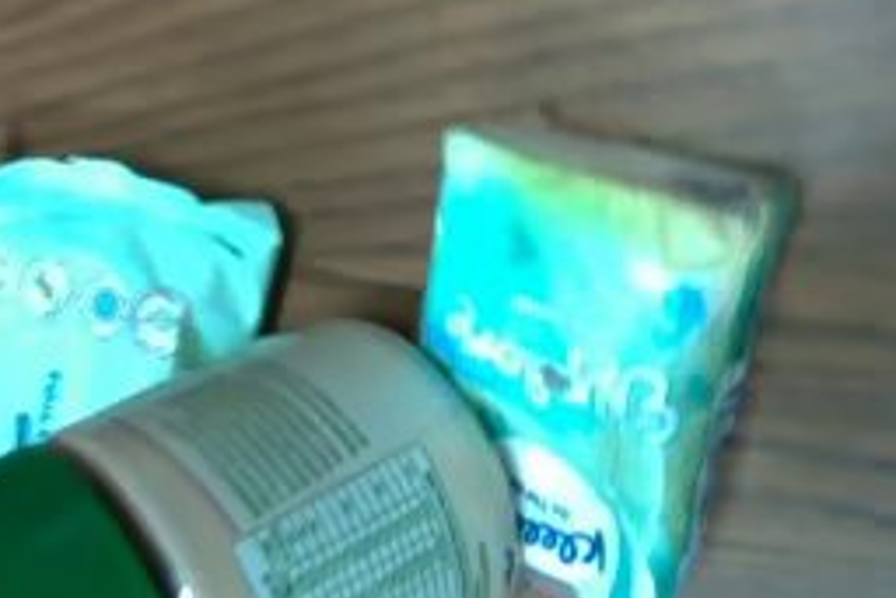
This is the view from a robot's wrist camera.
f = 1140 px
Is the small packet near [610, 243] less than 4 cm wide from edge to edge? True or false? false
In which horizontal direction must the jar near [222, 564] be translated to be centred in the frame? right
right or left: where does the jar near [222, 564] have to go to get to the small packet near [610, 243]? right
